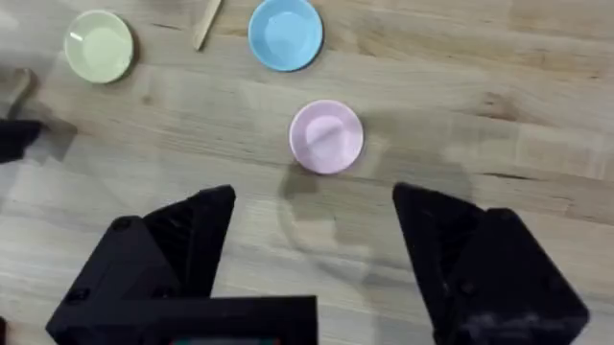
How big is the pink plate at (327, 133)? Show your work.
True size ≈ 7.8 cm
Opposite edges: (326, 100), (326, 173)
Size in pixels = 173 − 100 = 73 px
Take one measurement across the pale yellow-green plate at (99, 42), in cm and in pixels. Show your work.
True size ≈ 8.0 cm
Opposite edges: (64, 46), (133, 46)
Size in pixels = 133 − 64 = 69 px
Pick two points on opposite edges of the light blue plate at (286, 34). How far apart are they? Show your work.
True size ≈ 7.8 cm
Opposite edges: (248, 35), (322, 35)
Size in pixels = 322 − 248 = 74 px
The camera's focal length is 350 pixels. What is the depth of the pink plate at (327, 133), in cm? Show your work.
Depth = focal length × true size / size in pixels = 350 × 7.8 / 73 = 37.4 cm
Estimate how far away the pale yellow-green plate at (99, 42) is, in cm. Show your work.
Depth = focal length × true size / size in pixels = 350 × 8.0 / 69 = 40.6 cm
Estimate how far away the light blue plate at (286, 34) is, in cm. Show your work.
Depth = focal length × true size / size in pixels = 350 × 7.8 / 74 = 36.9 cm
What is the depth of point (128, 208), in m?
0.41
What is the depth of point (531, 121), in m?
0.36
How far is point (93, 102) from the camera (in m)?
0.40
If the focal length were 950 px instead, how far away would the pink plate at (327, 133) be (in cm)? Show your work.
Depth = focal length × true size / size in pixels = 950 × 7.8 / 73 = 101.5 cm
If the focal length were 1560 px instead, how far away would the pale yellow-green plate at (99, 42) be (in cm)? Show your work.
Depth = focal length × true size / size in pixels = 1560 × 8.0 / 69 = 180.9 cm
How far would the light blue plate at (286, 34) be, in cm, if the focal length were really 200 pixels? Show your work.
Depth = focal length × true size / size in pixels = 200 × 7.8 / 74 = 21.1 cm
